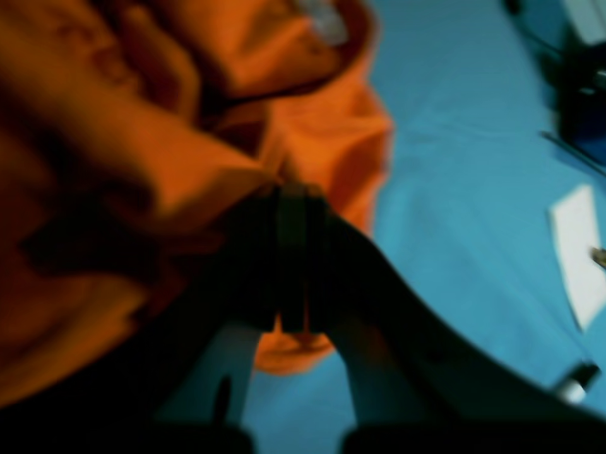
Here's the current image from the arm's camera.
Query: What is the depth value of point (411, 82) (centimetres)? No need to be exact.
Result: 22 centimetres
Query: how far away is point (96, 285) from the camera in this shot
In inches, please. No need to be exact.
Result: 4 inches
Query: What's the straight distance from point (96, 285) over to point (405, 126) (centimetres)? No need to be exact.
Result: 19 centimetres
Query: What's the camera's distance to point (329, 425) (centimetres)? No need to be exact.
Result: 19 centimetres
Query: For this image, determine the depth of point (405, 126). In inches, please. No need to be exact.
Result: 9 inches
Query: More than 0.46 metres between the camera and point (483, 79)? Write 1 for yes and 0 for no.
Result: 0
